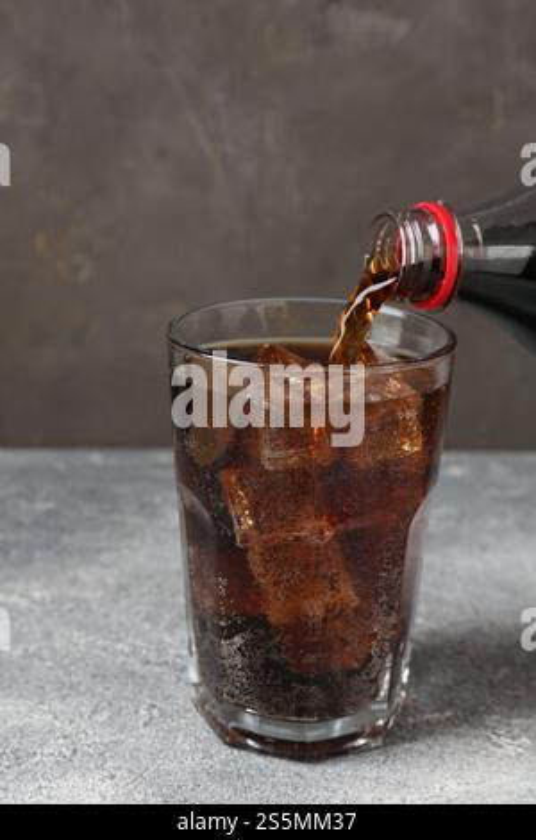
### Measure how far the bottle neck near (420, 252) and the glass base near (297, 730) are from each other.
Around 14.6 cm

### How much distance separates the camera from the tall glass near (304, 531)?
Around 58.5 cm

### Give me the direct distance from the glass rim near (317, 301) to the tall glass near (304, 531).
Around 8.6 cm

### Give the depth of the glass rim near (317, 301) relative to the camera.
Around 63.6 cm

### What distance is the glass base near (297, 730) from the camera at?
Around 60.6 cm

